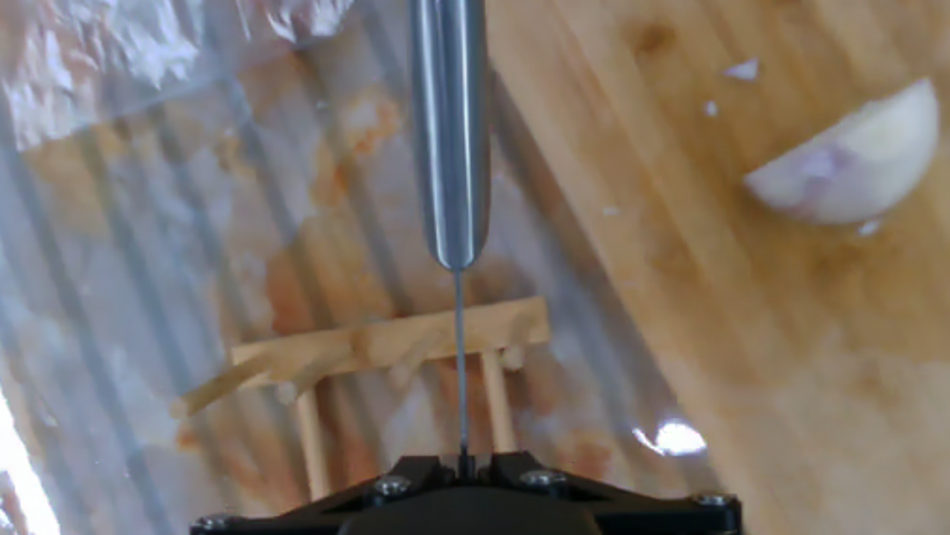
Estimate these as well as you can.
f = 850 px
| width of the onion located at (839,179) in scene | 0.043m |
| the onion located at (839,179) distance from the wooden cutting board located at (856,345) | 0.083m |
